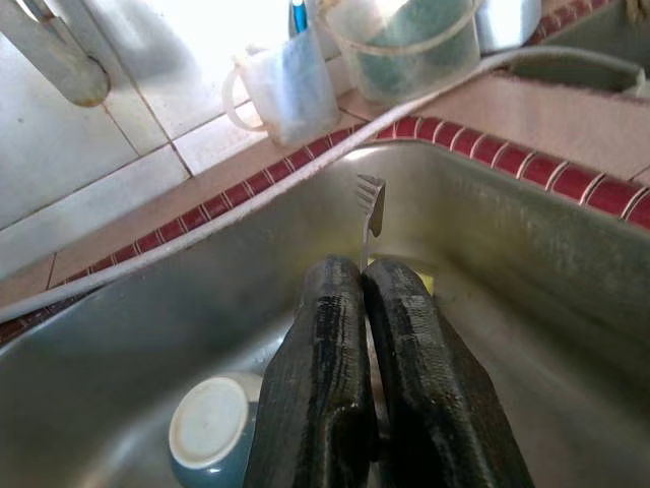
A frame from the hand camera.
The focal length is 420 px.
From this vantage point, how far off is the surface at (369, 57)?
The depth is 29.7 cm.

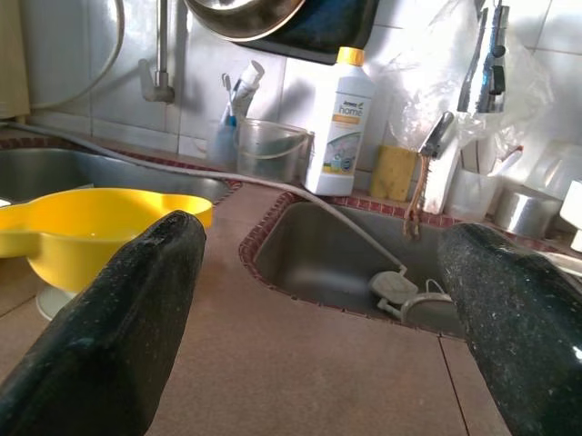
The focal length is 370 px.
From this vantage point, how far off is the surface at (347, 282)?
The depth is 63.2 cm.

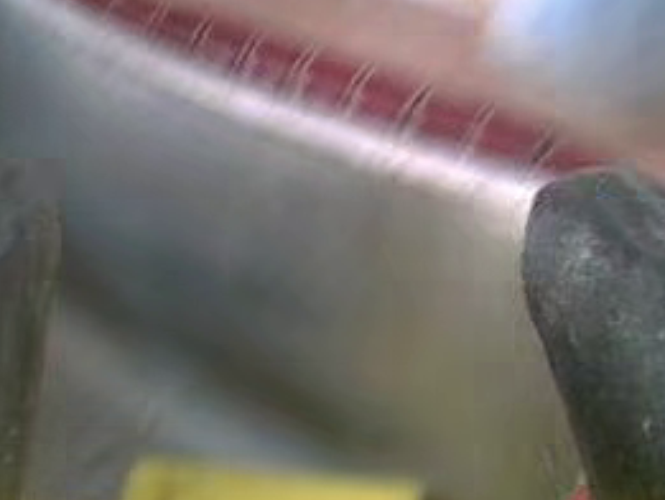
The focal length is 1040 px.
From this vantage point, how far off is the surface at (472, 159)?
The depth is 26.8 cm.

